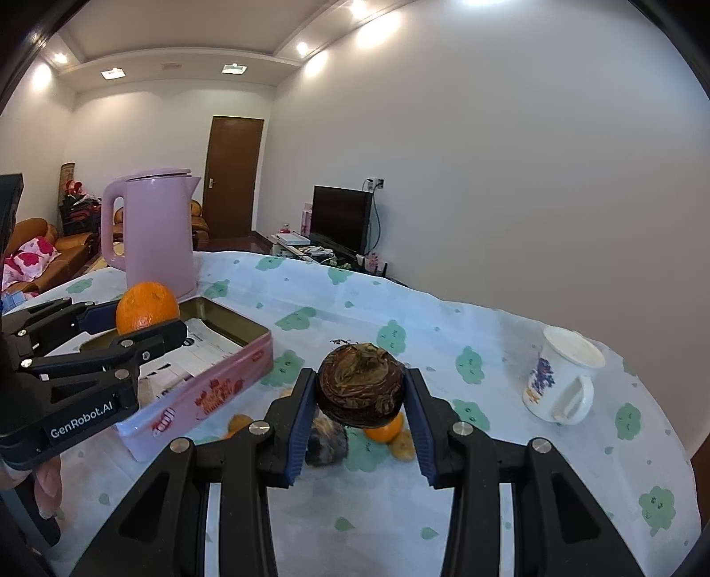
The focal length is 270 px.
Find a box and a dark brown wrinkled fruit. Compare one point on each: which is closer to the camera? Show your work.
Box: pixel (208, 391), depth: about 20.8 cm
Dark brown wrinkled fruit: pixel (360, 386), depth: about 10.4 cm
Comparison: 10.4 < 20.8
Closer to the camera: dark brown wrinkled fruit
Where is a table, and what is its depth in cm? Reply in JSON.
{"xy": [510, 320], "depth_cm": 38.9}
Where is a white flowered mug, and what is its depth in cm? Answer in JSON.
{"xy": [561, 377], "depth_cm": 23.9}
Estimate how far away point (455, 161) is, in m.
1.290
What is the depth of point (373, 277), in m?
0.449
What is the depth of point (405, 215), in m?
1.644
